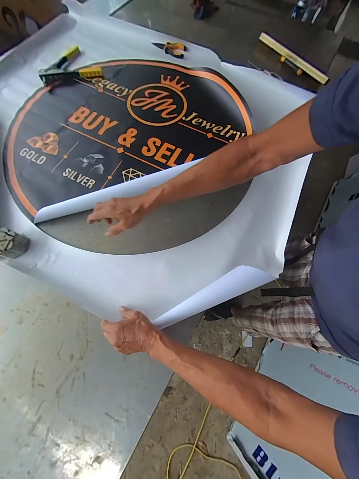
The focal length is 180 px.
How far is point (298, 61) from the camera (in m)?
0.82
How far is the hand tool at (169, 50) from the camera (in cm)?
84.3
